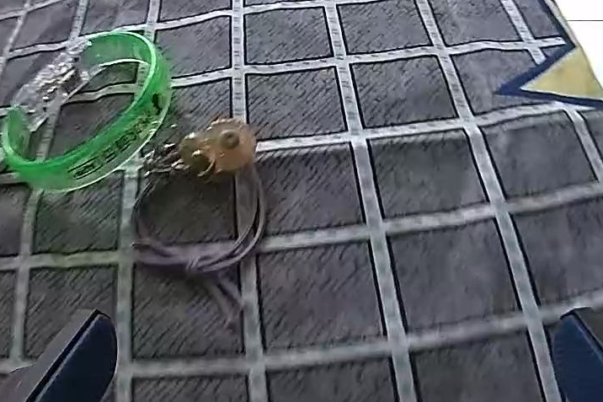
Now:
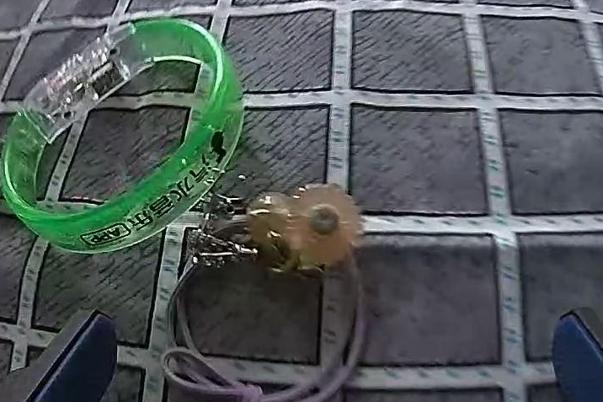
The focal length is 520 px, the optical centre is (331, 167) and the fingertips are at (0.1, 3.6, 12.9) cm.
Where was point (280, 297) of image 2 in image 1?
[207, 199]
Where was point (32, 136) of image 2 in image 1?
[21, 125]
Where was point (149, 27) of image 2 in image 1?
[100, 40]
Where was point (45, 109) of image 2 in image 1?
[29, 106]
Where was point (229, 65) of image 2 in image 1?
[160, 57]
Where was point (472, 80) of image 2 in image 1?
[331, 48]
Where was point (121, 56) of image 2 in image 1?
[82, 63]
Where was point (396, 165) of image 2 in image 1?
[279, 108]
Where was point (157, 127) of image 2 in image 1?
[111, 109]
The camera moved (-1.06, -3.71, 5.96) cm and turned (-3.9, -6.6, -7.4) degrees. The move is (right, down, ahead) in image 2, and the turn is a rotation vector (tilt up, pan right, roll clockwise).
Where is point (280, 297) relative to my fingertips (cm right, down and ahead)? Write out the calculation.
Match in image 1: (207, 199)
Lens distortion: small
Corrected for the turn = (207, 199) rotated by (3.9, 6.6, 7.4) degrees = (268, 151)
Disparity in y = 151 - 297 = -146 px
Pixels from centre = 151 - 167 = -16 px
Depth = (focal length * move down - pixels from centre * move ahead) / disparity = (520 * (-3.71) - (-16) * 5.96) / (-146) = (-1929.2 - (-95.36)) / (-146) = -1833.84 / (-146) = 12.6 cm
Right of the camera = (x - centre x) * depth / focal length = (280 - 331) * 12.6 / 520 = -1.2 cm
Down from the camera = (y - centre y) * depth / focal length = (297 - 167) * 12.6 / 520 = 3.1 cm
Offset = (right, down, depth) - fingertips = (-1.2, 3.1, 12.6) - (0.1, 3.6, 12.9) = (-1.3, -0.5, -0.3) cm
Between the fingers? yes
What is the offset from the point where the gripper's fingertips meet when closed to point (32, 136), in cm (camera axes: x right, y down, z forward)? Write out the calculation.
Match in image 1: (21, 125)
Lens distortion: too large to triangulate
Depth by eye ≈ 14.4 cm
Right of the camera ≈ -9.4 cm
Down from the camera ≈ -1.0 cm
Offset = (right, down, depth) - fingertips = (-9.4, -1.0, 14.4) - (0.1, 3.6, 12.9) = (-9.5, -4.6, 1.5) cm
Between the fingers? no
